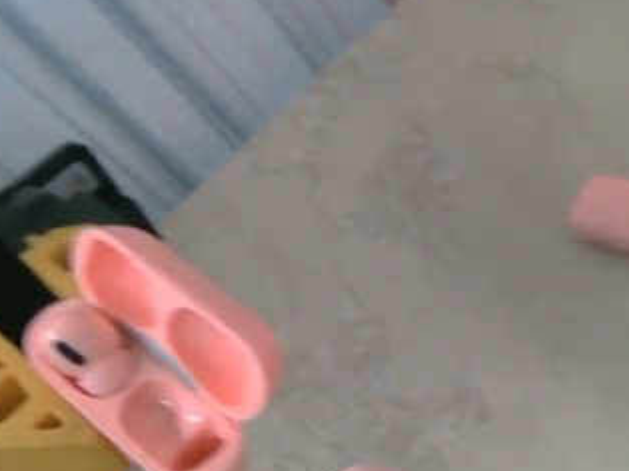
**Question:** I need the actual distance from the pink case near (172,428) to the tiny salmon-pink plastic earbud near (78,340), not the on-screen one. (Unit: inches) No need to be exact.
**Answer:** 1 inch

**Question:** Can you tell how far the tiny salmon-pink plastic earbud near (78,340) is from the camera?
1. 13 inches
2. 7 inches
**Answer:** 2

